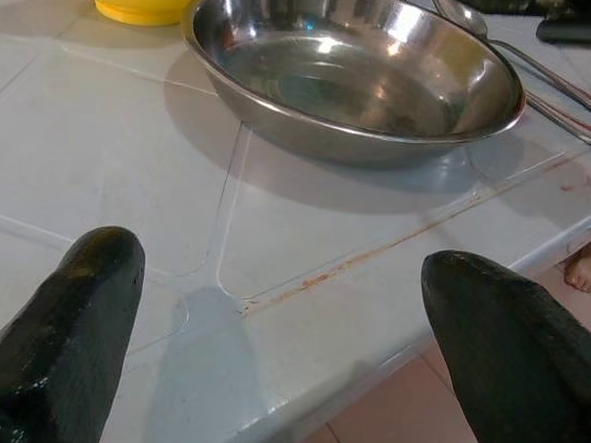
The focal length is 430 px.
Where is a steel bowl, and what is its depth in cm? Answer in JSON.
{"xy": [348, 74], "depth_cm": 24.9}
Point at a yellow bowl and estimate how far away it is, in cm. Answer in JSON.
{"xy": [141, 1], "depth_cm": 23.2}
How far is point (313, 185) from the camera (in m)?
0.186
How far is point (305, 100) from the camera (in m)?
0.229
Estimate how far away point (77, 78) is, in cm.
21.5
